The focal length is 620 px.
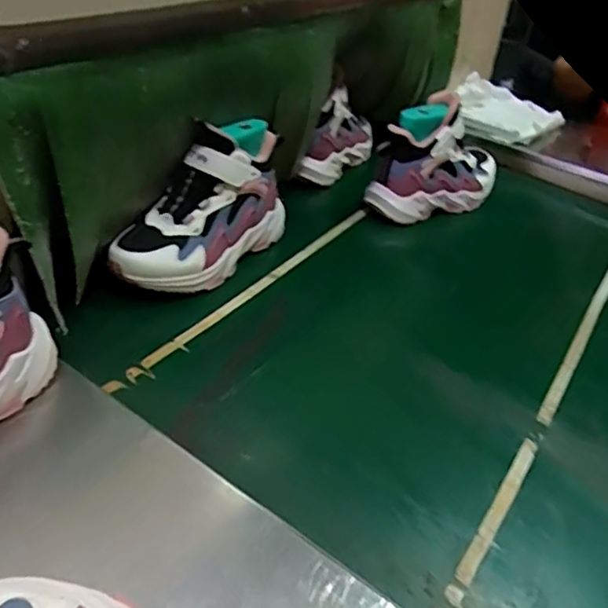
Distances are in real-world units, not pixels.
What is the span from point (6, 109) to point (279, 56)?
1.022ft

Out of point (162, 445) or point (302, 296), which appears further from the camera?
point (302, 296)

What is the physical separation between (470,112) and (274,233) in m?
0.53

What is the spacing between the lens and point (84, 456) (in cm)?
46.0

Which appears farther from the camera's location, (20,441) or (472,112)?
(472,112)

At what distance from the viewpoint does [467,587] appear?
1.372 ft

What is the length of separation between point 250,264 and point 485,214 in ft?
1.20

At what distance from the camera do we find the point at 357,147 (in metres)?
0.93

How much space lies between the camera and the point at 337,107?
858mm

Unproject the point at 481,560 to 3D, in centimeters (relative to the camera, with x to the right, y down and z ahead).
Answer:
(12.5, 18.0, 43.5)

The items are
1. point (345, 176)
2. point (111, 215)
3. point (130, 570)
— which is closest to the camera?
point (130, 570)

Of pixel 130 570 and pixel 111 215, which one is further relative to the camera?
pixel 111 215

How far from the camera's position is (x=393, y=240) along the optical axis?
0.82m

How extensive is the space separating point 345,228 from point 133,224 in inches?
11.12

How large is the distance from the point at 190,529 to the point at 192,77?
1.296 ft

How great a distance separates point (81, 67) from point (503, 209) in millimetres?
640

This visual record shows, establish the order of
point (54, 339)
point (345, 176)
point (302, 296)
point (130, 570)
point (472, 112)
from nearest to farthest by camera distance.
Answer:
point (130, 570) → point (54, 339) → point (302, 296) → point (345, 176) → point (472, 112)

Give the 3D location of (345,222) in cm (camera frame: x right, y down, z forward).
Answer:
(5.3, -10.5, 80.5)

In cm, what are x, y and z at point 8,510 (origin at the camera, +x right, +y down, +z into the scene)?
(-20.5, 14.3, 43.0)

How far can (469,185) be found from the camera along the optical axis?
859 millimetres

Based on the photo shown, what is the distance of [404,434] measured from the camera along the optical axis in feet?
2.33

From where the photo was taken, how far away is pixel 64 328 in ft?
1.72

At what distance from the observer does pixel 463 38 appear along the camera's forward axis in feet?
3.40
